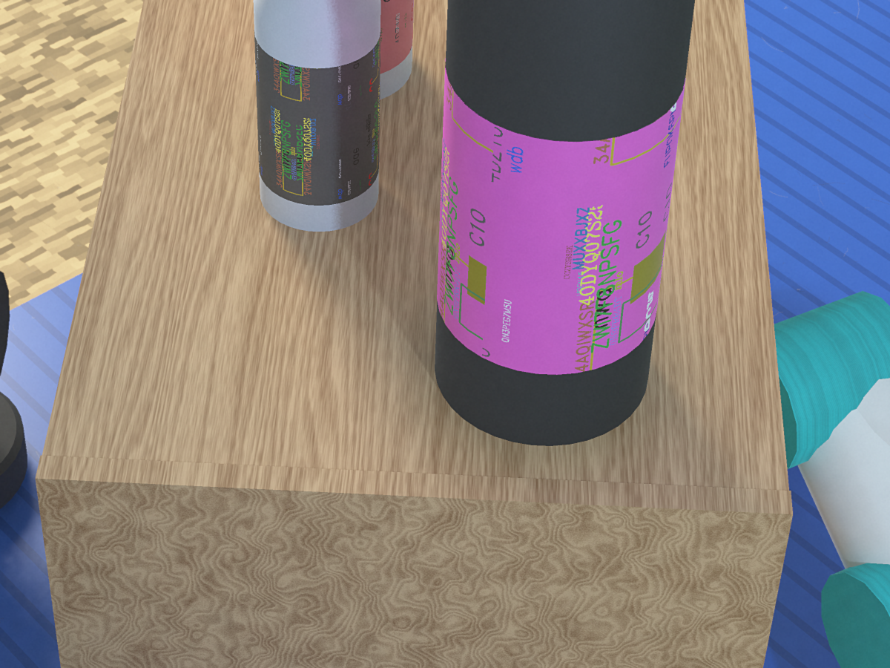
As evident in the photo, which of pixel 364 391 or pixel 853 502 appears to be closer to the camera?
pixel 364 391

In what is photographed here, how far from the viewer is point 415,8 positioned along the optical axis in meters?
1.145

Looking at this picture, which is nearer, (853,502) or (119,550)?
(119,550)

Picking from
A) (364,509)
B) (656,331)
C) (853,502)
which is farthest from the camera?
(853,502)

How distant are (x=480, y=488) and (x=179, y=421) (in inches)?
4.89

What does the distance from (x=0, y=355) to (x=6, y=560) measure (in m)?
0.126

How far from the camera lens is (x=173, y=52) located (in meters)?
1.114

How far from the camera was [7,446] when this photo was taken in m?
1.456

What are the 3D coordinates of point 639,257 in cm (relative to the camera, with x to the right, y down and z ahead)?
(7.3, -2.9, 88.1)

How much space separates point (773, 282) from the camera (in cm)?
163.8

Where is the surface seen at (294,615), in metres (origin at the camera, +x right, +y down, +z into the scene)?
(-0.062, 0.116, 0.964)

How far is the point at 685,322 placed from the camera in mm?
988

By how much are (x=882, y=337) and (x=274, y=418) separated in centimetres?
40.5

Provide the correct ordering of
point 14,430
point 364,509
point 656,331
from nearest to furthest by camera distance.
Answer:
point 364,509, point 656,331, point 14,430

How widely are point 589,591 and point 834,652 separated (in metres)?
0.328

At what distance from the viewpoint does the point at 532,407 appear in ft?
3.016

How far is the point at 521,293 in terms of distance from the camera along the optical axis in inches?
34.63

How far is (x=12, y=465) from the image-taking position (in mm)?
1453

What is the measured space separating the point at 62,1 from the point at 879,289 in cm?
177.8

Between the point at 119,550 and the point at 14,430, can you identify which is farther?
the point at 14,430

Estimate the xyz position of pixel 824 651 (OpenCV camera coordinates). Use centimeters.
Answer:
(22.7, 18.9, 140.1)

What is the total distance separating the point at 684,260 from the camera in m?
1.016

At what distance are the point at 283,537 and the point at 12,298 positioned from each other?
1858 mm
